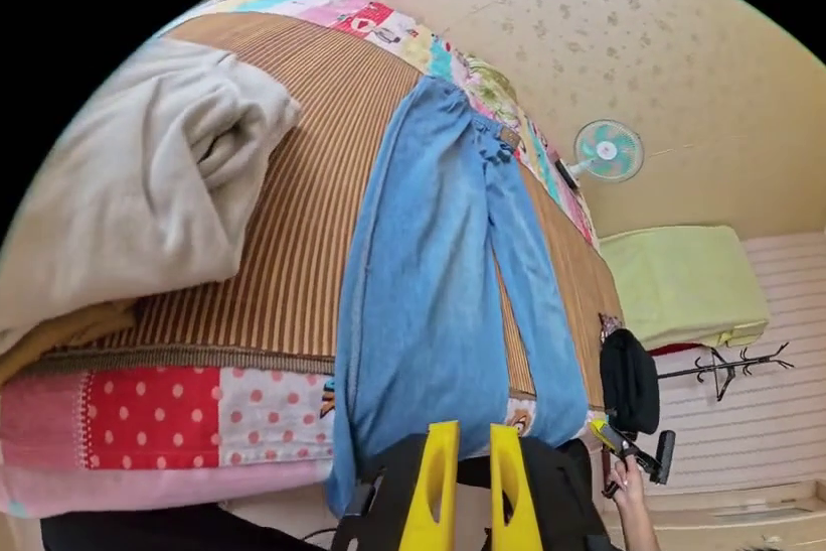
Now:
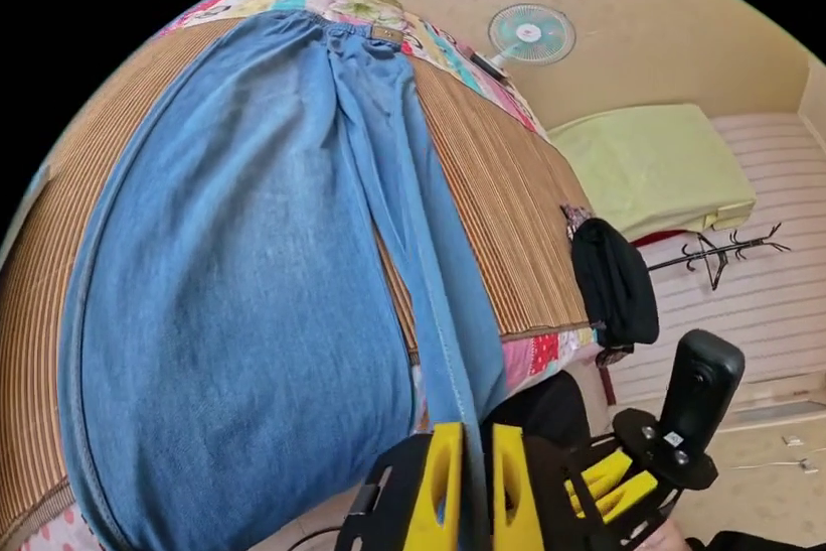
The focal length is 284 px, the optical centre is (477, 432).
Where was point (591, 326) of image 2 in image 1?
[605, 411]
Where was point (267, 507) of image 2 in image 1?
hidden
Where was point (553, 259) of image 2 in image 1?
[587, 356]
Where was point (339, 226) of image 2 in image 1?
[483, 304]
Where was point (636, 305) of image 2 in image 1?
[643, 402]
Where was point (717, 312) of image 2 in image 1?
[719, 422]
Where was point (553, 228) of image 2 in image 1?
[591, 331]
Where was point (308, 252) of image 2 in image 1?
[469, 315]
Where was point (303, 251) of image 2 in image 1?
[467, 313]
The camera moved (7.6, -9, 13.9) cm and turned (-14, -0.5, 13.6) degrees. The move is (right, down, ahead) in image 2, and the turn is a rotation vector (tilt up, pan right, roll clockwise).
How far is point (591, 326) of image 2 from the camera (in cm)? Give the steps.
In image 1: (605, 411)
Lens distortion: too large to triangulate
Estimated depth ≈ 61.7 cm
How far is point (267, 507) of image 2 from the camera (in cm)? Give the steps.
In image 1: hidden, so can't triangulate
Estimated depth ≈ 16.4 cm
